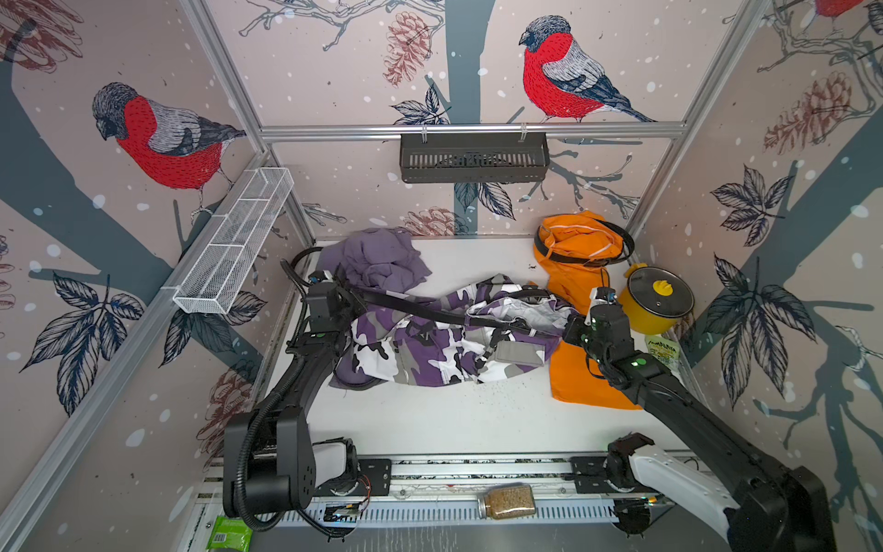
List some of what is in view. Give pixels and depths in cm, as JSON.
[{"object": "black belt on orange trousers", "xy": [613, 259], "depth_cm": 110.1}, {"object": "black hanging wire basket", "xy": [425, 158], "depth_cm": 95.8}]
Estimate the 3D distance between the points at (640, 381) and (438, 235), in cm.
86.4
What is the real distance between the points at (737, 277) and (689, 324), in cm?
23.7
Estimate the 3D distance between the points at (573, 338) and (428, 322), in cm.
38.7
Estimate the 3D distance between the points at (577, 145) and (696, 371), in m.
0.732
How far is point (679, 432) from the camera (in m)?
0.506
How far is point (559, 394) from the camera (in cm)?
86.3
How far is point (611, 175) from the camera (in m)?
1.090
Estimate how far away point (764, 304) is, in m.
0.698
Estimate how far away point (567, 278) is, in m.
1.072
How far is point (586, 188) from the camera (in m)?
1.133
